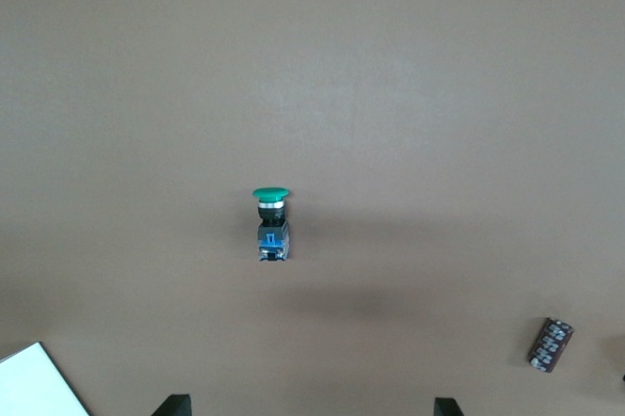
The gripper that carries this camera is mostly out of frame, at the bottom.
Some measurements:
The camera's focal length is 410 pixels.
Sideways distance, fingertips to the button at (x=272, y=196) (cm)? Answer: That's 6.3 centimeters to the left.
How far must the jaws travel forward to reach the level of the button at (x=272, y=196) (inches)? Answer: Around 11.4 inches forward.
